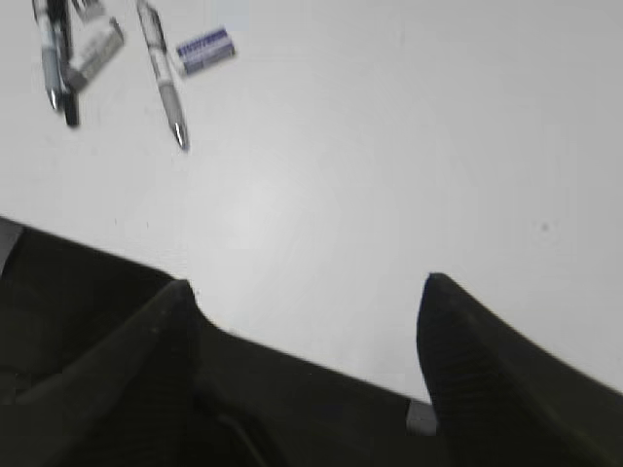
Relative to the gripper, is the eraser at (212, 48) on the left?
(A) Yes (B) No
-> A
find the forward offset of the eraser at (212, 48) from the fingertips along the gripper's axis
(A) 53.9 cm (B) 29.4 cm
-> B
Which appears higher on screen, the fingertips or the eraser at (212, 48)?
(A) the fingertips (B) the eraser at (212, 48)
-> B
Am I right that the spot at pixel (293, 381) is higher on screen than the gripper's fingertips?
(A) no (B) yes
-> A
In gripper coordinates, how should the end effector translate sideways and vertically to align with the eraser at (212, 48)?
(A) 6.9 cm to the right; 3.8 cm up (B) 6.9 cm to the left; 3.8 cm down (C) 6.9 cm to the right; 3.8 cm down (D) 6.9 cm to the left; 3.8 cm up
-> D
